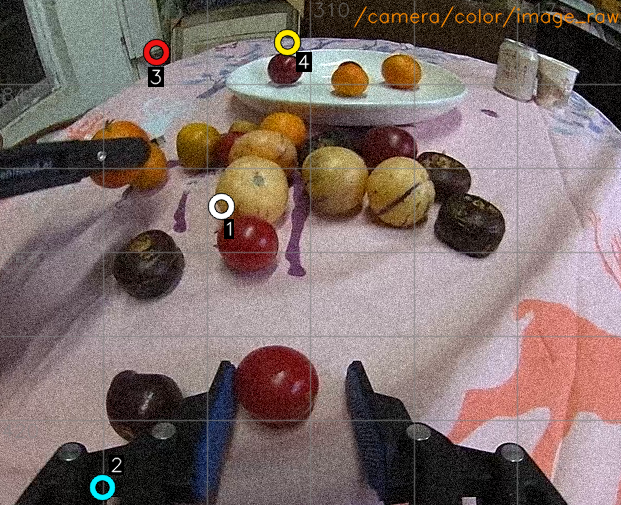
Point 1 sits 17.8 cm from the camera.
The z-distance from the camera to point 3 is 122.6 cm.
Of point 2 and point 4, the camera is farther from point 4.
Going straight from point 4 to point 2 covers 74.0 cm.
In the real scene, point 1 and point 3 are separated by 157.1 cm, point to point.
